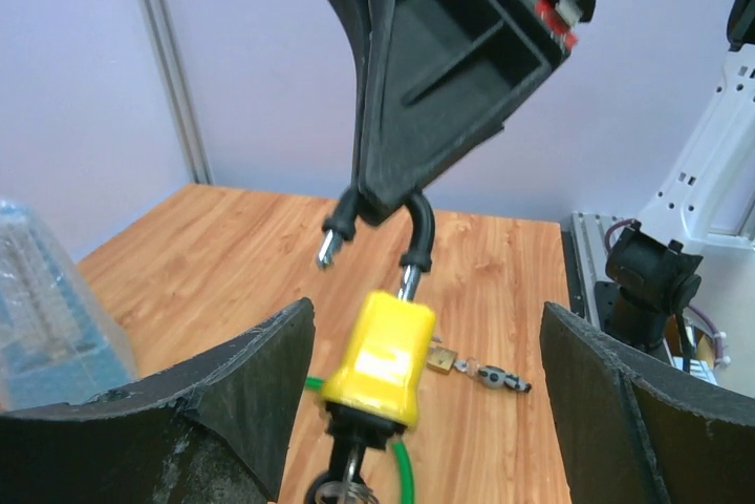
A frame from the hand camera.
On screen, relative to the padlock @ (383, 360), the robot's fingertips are higher.
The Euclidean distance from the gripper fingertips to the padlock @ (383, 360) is 0.030 m.
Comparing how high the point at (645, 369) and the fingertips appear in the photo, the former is lower.
